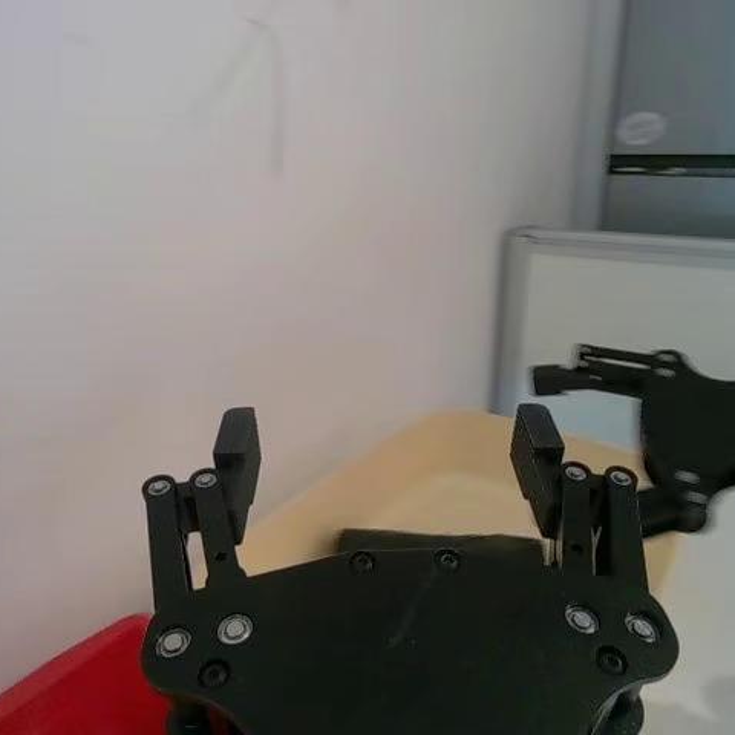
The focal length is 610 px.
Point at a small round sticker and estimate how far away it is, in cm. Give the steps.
Location: (637, 129)
Edges: (616, 128), (665, 128)
Size in the image = 665 - 616 = 49 px
Actual size ~ 8.1 cm
Depth = focal length * actual size / size in the image = 610 * 8.1 / 49 = 100.8 cm
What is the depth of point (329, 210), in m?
0.527
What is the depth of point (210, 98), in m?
0.387
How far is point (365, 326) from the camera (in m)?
0.622
